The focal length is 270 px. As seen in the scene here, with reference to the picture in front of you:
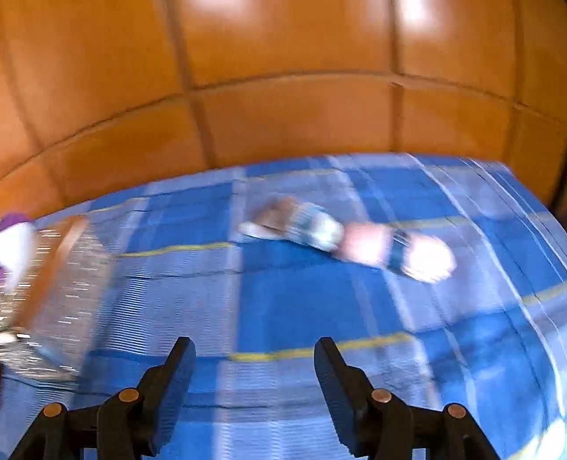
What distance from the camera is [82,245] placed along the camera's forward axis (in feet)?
0.768

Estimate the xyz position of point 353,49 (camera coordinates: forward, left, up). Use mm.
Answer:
(409, -137, 338)

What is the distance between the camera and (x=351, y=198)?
40.2 cm

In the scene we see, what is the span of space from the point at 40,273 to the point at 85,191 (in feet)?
1.431

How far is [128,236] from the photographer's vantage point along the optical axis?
1.213 ft

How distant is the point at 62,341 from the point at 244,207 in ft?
0.989

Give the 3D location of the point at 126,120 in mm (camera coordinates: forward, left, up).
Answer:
(437, 295, 227)

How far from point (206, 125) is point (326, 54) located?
262 mm

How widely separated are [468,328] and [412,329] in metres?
0.068

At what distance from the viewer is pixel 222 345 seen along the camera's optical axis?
231mm

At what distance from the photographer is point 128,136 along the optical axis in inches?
18.01

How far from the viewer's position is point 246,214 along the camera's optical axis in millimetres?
388

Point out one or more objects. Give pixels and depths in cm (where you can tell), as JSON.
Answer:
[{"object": "glittery box", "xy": [52, 296], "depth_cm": 17.1}, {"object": "blue checked cloth", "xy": [502, 270]}]

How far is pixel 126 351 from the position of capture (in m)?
0.218

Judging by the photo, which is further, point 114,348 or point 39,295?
point 114,348

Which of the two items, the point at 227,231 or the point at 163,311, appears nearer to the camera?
the point at 163,311

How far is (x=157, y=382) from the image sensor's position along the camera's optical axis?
0.072 m

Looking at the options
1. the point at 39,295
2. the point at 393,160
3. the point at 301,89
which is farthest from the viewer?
the point at 393,160
